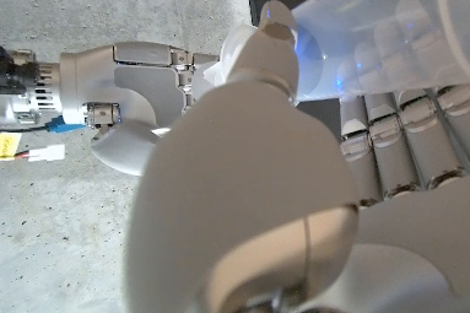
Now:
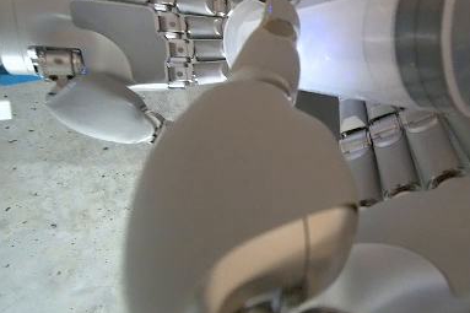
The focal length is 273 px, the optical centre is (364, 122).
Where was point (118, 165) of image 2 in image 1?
[127, 180]
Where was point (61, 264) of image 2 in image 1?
[71, 277]
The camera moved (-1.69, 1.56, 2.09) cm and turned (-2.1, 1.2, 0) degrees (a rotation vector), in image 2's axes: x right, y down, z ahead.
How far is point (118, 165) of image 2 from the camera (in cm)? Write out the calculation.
Match in image 1: (127, 180)
Lens distortion: small, but non-square pixels can throw off triangulation
Depth ≈ 72.5 cm
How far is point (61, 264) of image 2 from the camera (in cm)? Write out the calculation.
Match in image 1: (71, 277)
Lens distortion: small, but non-square pixels can throw off triangulation
Depth ≈ 67.3 cm
